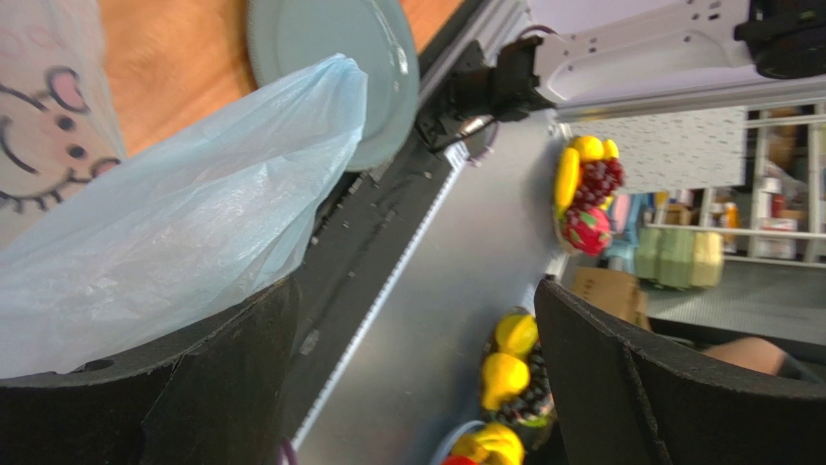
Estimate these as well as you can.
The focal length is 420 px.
required lateral move for the plastic bag near column 242, row 186: left
gripper approach distance the plastic bag near column 242, row 186: 0.7 cm
fingertip-to-plate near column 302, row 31 lateral offset: 11.2 cm to the left
